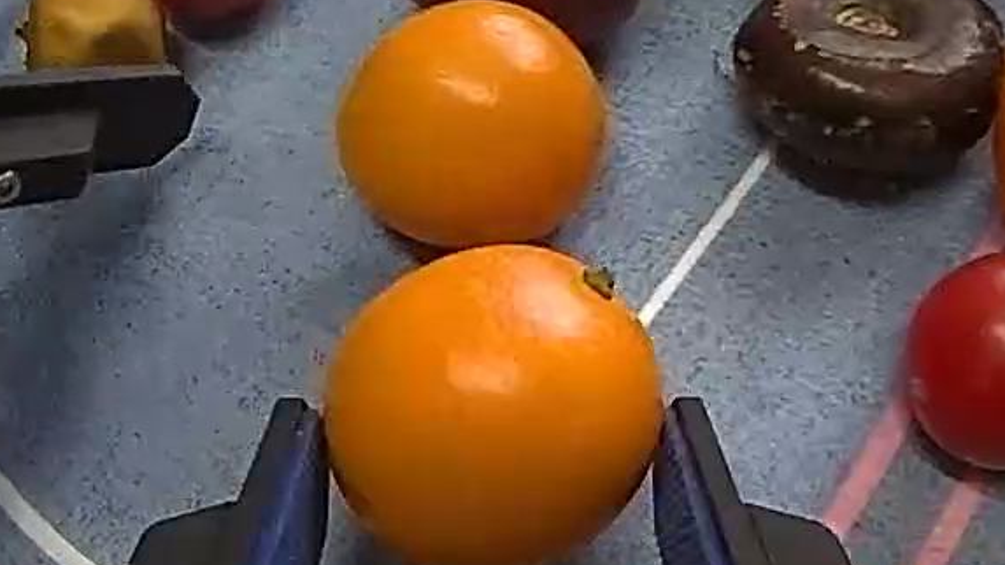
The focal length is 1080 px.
### Image question: is the orange at 495,413 up or down from the small yellow-brown fruit at 92,13?
A. down
B. up
A

### To be at the orange at 495,413, must the small yellow-brown fruit at 92,13 go farther from the camera or closer to it?
A. closer
B. farther
A

### Which is it in the photo: is the orange at 495,413 to the left or to the right of the small yellow-brown fruit at 92,13?
A. right
B. left
A

### Is the orange at 495,413 too wide to fit in the gripper, which opens to 2 centimetres?
A. No
B. Yes
B

